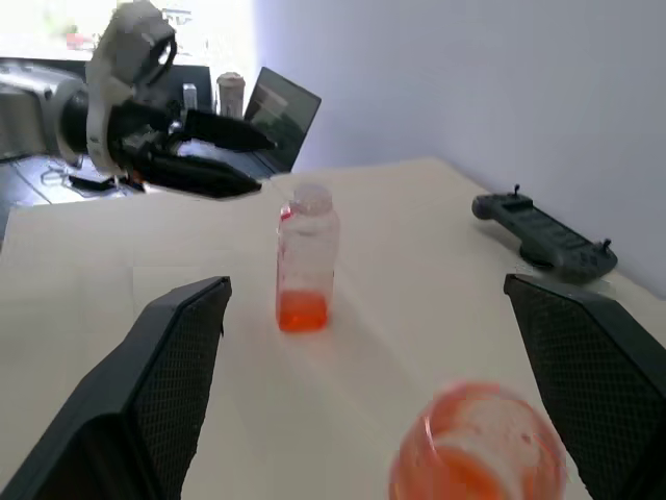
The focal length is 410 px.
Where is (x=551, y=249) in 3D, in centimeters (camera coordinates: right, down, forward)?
(29.9, 0.0, 54.9)

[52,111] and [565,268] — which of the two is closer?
[52,111]

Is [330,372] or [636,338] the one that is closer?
[636,338]

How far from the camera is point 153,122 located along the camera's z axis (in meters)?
0.310

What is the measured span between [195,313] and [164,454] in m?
0.026

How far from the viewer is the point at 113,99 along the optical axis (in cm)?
28.8

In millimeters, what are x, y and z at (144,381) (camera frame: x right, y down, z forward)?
(-28, 20, 60)

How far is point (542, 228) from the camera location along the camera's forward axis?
59.0cm

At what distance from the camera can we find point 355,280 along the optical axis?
1.699 ft

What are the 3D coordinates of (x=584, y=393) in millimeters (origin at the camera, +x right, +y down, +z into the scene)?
(46, 26, 73)

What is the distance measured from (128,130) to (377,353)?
0.997 feet

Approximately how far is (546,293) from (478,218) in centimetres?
60.3

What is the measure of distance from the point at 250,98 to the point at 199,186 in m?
1.094

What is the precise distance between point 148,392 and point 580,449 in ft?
0.249

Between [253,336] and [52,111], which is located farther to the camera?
[253,336]

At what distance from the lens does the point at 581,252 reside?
1.758 feet

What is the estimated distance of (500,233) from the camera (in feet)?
2.196

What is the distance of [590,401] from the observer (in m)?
0.072

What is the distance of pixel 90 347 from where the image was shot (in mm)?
383

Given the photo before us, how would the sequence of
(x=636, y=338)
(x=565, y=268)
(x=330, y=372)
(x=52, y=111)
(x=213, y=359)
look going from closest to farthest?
(x=636, y=338) → (x=213, y=359) → (x=52, y=111) → (x=330, y=372) → (x=565, y=268)

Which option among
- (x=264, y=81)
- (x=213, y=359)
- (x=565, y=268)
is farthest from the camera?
(x=264, y=81)

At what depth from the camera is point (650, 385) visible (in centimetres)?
6.2

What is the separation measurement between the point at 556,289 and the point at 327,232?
0.284m
